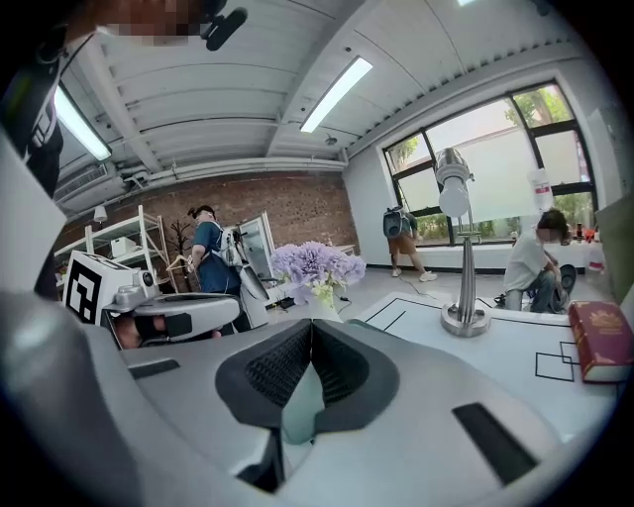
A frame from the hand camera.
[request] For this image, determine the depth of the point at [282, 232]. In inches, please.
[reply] 109.8 in
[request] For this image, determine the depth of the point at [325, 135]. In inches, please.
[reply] 95.7 in
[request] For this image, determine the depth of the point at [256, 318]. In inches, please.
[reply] 72.6 in
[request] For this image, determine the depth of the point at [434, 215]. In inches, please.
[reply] 91.6 in
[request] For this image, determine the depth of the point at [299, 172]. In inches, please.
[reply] 117.8 in
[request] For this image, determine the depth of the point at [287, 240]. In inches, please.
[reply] 111.4 in
